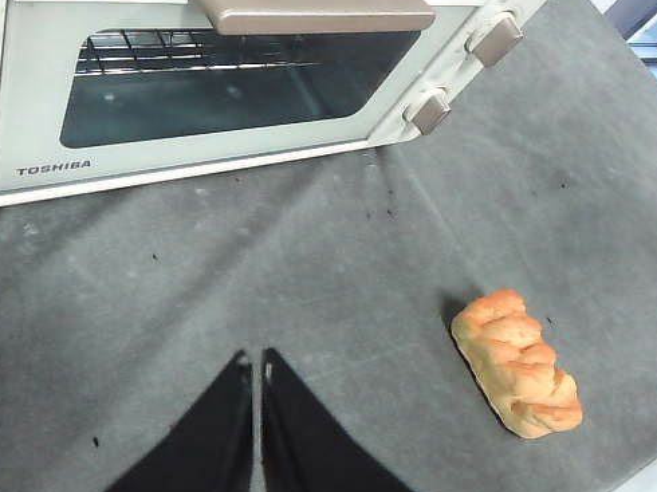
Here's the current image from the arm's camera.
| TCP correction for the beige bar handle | Right by 2.3 cm; up by 6.7 cm. |
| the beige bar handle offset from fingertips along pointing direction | 17.9 cm. |
